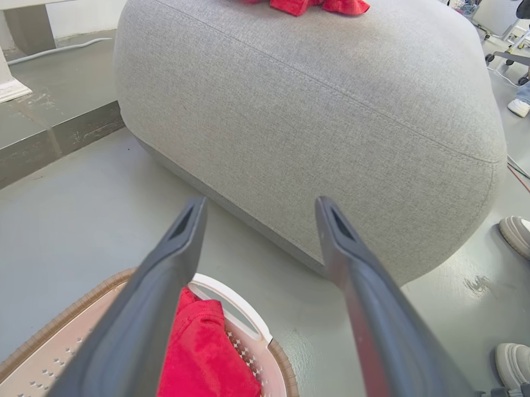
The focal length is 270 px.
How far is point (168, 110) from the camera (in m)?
0.369
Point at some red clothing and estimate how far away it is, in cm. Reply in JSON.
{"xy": [206, 371], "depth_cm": 24.1}
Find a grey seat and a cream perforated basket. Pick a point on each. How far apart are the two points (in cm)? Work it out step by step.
Grey seat: at (287, 108), depth ≈ 28.6 cm
Cream perforated basket: at (25, 375), depth ≈ 21.6 cm
Offset across the image ≈ 33.8 cm
Depth offset = 28.6 - 21.6 = 7.0 cm
Straight-line distance = sqrt(offset across the image^2 + depth offset^2) = sqrt(33.8^2 + 7.0^2) = 34.5 cm
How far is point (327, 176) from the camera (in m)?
0.294
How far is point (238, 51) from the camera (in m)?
0.298
